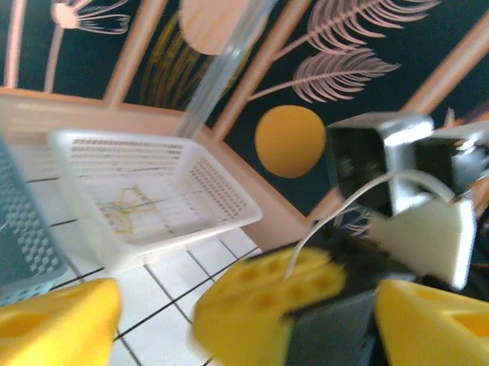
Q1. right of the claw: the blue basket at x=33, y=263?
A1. Nope.

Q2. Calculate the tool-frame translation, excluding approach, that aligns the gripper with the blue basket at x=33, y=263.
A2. Left: 0.265 m, then down: 0.182 m.

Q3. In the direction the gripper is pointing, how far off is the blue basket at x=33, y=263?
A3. 0.220 m.

